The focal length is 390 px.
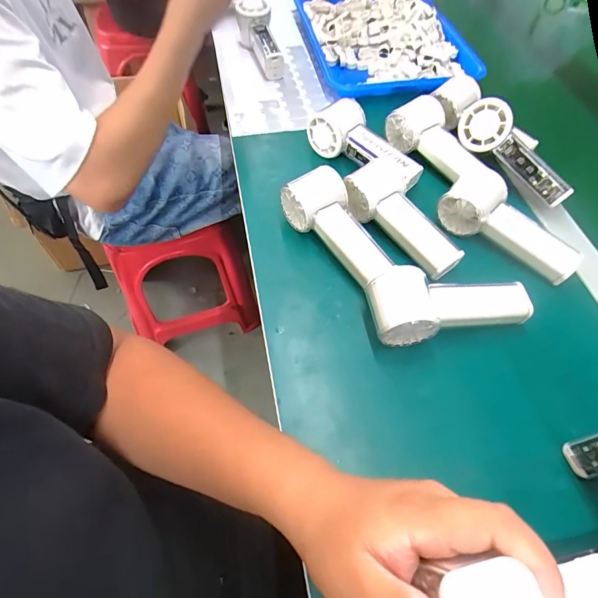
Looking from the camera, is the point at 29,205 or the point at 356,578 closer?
the point at 356,578

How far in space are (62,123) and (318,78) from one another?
385 mm

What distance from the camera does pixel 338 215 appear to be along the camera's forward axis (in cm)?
42.8

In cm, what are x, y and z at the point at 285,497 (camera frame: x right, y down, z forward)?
(-0.8, 11.4, 22.3)

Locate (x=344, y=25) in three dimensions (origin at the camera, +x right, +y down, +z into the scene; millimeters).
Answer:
(76, -457, 646)

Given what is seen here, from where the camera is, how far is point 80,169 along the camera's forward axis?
1.444ft

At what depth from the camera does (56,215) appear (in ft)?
2.283

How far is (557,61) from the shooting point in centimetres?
102.2

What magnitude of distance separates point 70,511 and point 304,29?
76.9 centimetres

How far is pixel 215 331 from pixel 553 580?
3.433 ft

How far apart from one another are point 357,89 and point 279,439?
0.532 m

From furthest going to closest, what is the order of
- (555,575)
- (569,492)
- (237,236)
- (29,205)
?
1. (237,236)
2. (29,205)
3. (569,492)
4. (555,575)

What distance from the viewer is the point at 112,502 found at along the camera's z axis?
25.9 centimetres

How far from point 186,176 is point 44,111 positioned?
294 millimetres

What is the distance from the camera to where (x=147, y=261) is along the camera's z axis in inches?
34.06

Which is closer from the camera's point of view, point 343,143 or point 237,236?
point 343,143

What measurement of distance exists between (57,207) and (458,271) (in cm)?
66.5

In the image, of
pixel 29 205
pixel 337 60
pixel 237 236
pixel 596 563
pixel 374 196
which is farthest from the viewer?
pixel 237 236

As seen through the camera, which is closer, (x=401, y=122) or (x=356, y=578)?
(x=356, y=578)

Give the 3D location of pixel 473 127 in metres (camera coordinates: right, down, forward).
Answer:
(0.209, -0.205, 0.463)

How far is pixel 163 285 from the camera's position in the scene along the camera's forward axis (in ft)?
4.250

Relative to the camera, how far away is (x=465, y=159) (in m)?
0.479

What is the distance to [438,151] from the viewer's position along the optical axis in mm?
490
